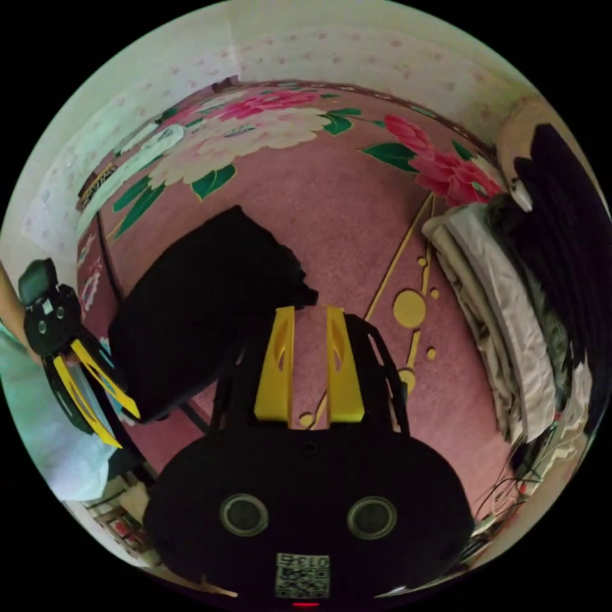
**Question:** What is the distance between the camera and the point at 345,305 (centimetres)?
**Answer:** Approximately 24.0 centimeters.

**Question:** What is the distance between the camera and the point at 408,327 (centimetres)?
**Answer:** Approximately 22.8 centimeters.

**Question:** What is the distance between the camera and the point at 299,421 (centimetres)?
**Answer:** Approximately 20.3 centimeters.

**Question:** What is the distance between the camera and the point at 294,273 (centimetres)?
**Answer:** Approximately 24.1 centimeters.

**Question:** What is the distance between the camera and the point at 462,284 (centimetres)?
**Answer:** Approximately 21.3 centimeters.

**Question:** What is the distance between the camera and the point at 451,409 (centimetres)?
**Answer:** Approximately 19.0 centimeters.

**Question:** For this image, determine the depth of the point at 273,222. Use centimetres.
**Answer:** Approximately 27.9 centimeters.

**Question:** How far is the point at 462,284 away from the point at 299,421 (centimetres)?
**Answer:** Approximately 31.1 centimeters.

